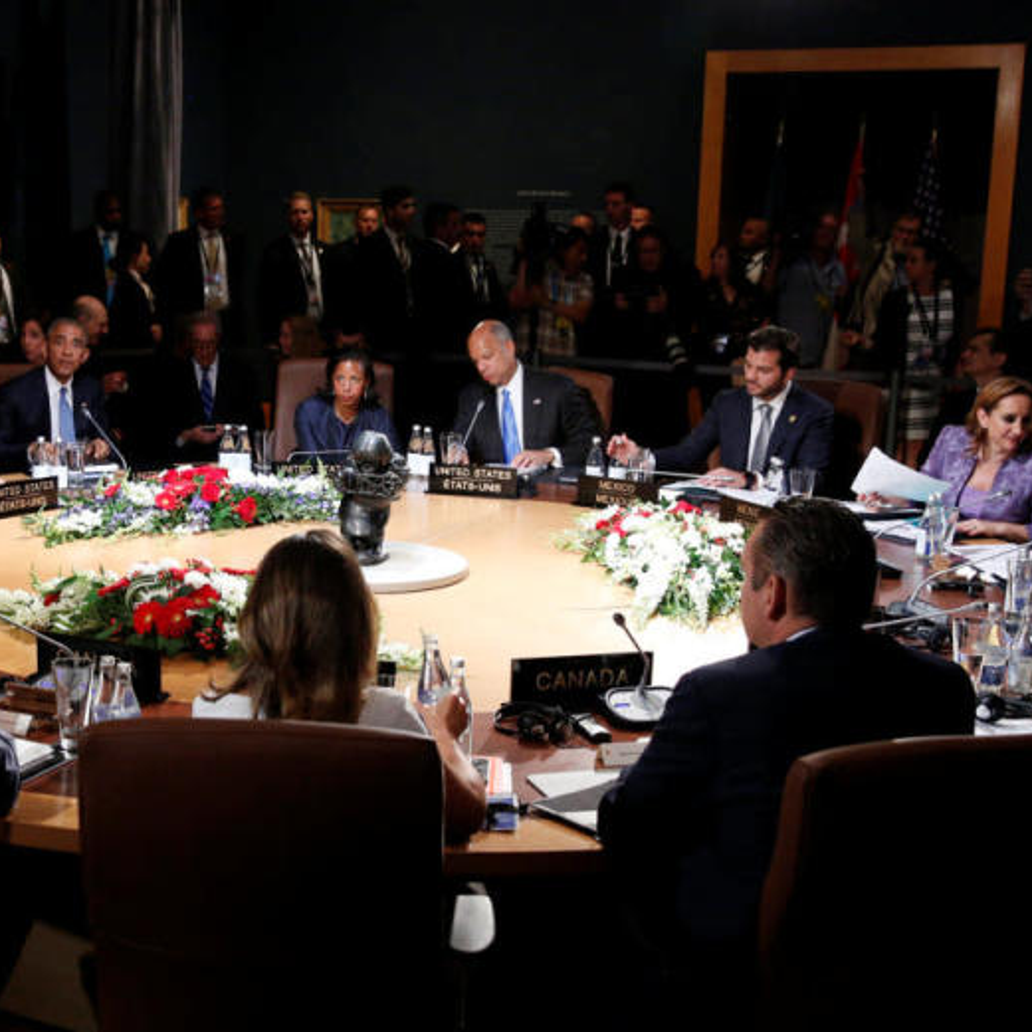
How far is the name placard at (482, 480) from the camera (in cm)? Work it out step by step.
Opposite edges: (428, 477), (524, 483)
True span ≈ 32.4 cm
Apparent span = √((524 − 428)² + (483 − 477)²) = 96 px
Focal length ≈ 1550 px
Depth = focal length × true span ÷ apparent span = 1550 × 32.4 ÷ 96 = 523.1 cm
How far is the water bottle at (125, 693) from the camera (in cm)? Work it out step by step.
Opposite edges: (125, 660), (125, 719)
True span ≈ 10.3 cm
Apparent span = 719 − 660 = 59 px
Depth = focal length × true span ÷ apparent span = 1550 × 10.3 ÷ 59 = 270.6 cm
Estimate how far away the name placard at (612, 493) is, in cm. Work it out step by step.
Opposite edges: (576, 489), (658, 493)
True span ≈ 25.7 cm
Apparent span = √((658 − 576)² + (493 − 489)²) = 82 px
Depth = focal length × true span ÷ apparent span = 1550 × 25.7 ÷ 82 = 485.8 cm
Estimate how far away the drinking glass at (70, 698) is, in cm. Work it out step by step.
Opposite edges: (74, 654), (66, 751)
True span ≈ 17.6 cm
Apparent span = √((74 − 66)² + (751 − 654)²) = 97 px
Depth = focal length × true span ÷ apparent span = 1550 × 17.6 ÷ 97 = 281.2 cm
